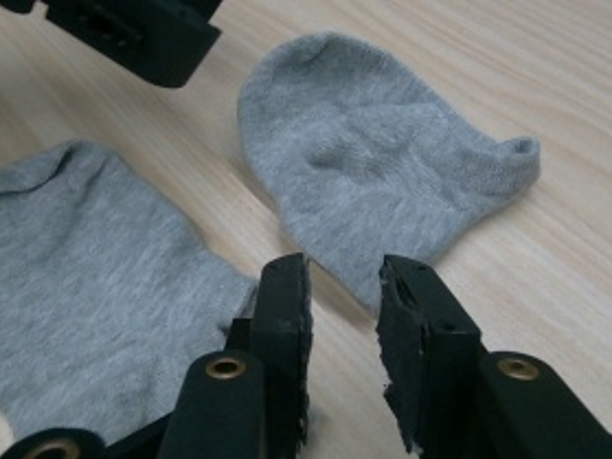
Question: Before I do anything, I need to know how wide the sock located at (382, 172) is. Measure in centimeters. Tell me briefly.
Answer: To grasp the sock located at (382, 172), the gripper must open about 9.0 cm.

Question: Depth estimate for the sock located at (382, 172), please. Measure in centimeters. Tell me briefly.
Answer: Relative to the camera, the sock located at (382, 172) sits at a depth of 16.4 cm.

